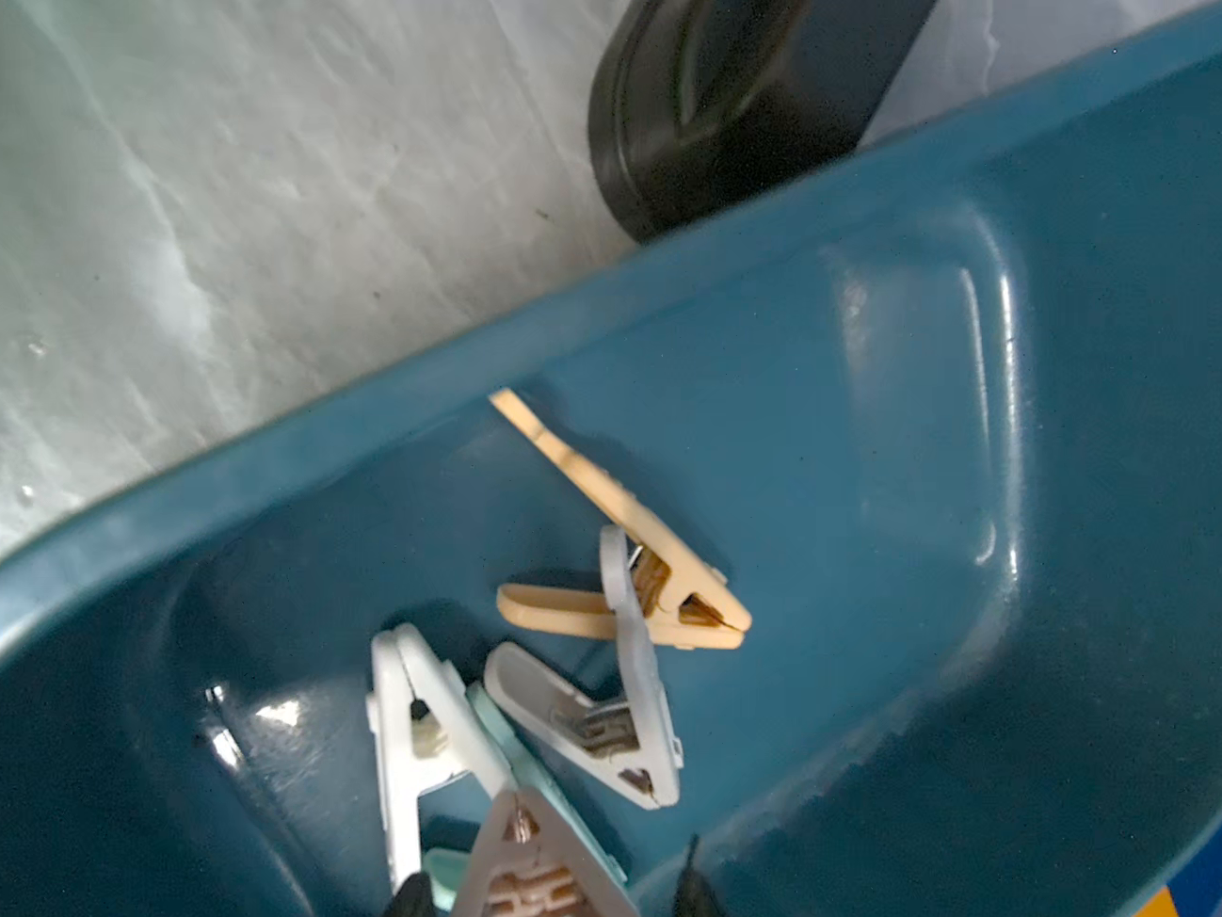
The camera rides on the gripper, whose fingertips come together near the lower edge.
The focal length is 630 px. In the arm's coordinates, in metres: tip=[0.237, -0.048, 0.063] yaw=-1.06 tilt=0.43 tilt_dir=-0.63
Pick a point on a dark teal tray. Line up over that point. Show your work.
Dark teal tray: pixel (1138, 486)
Where the gripper would land: (560, 906)
Gap right in the image ≈ 0.166 m
Gap up in the image ≈ 0.045 m
Image right, in the arm's axes = (cos(yaw), sin(yaw)) = (cos(-1.06), sin(-1.06)) = (0.489, -0.872)
Image up, in the arm's axes = (-sin(yaw), cos(yaw)) = (0.872, 0.489)
Move = gap right × image right + gap up × image up = 0.166 × (0.489, -0.872) + 0.045 × (0.872, 0.489) = (0.120, -0.123) m
Goal = tip + move = (0.237, -0.048) + (0.120, -0.123) = (0.357, -0.171) m
Length of the move = √(0.120² + (-0.123)²) = 0.172 m
Lined up before moving (within 0.02 m)? 0.172 ≥ 0.02, so no
